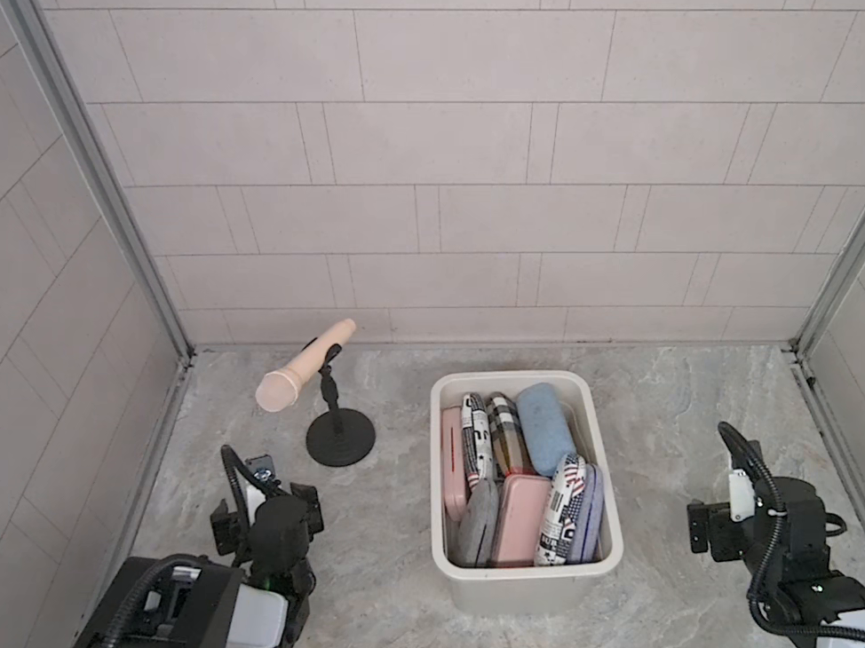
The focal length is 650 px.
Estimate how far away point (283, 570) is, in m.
0.726
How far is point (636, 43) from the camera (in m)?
0.858
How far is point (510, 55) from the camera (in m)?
0.867
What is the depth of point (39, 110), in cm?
86.9
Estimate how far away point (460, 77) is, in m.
0.895
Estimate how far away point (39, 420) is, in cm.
88.4
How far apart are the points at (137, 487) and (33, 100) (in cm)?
57.7
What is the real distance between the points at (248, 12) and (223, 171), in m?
0.237
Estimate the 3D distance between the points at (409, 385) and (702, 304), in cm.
55.5
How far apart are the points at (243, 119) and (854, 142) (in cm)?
88.6
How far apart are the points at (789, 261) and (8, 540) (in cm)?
122.5
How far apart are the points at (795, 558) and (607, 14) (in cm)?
68.7
